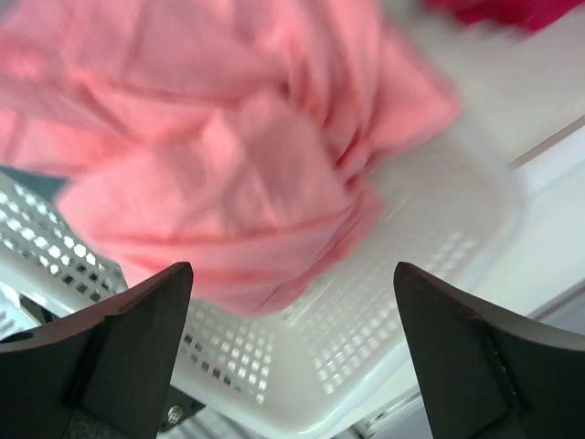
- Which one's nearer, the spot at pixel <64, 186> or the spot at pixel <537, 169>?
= spot at pixel <64, 186>
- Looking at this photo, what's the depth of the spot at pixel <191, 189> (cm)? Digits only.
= 18.2
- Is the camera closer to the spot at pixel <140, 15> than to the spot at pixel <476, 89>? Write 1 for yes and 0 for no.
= 1
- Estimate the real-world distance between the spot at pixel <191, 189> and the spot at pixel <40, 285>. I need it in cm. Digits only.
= 13.3
